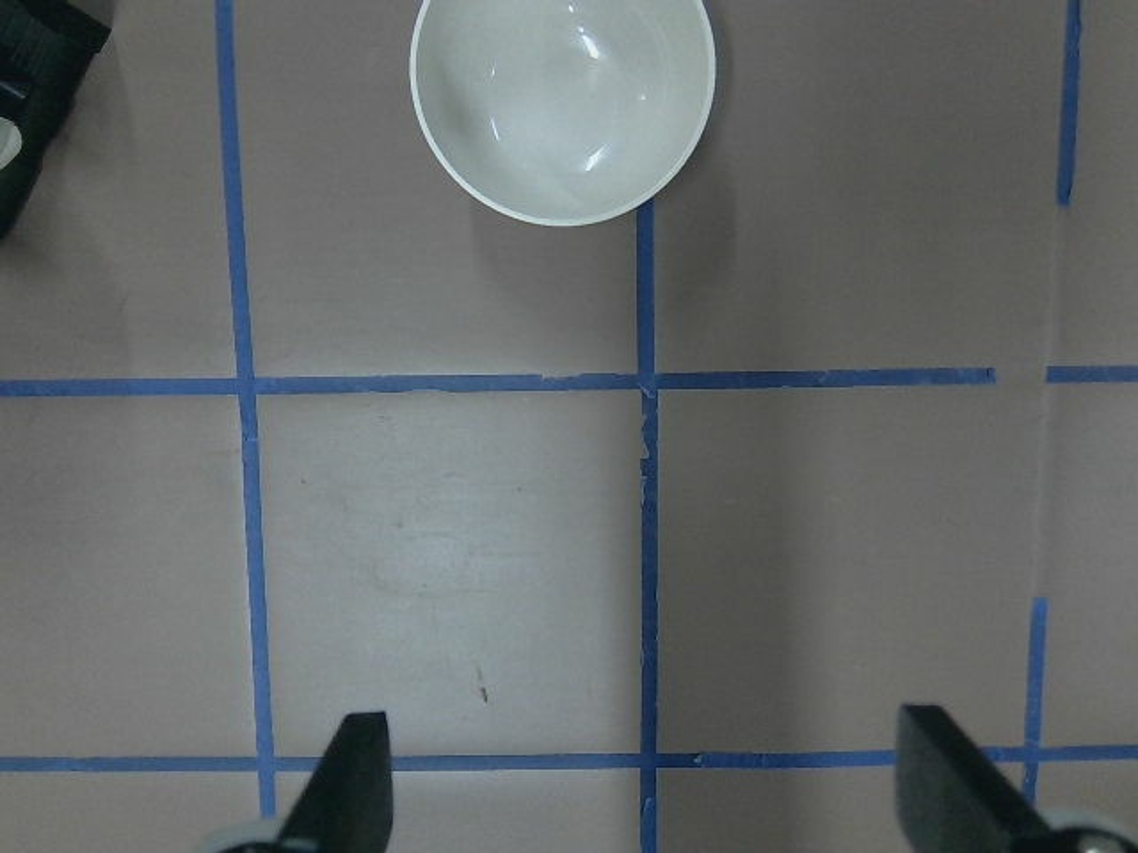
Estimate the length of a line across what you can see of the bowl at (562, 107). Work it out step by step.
True size ≈ 15.1 cm
Edges: (416, 112), (708, 112)
Apparent size = 708 − 416 = 292 px
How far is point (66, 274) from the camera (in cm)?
48.4
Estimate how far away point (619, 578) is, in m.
0.506
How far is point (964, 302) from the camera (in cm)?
48.5
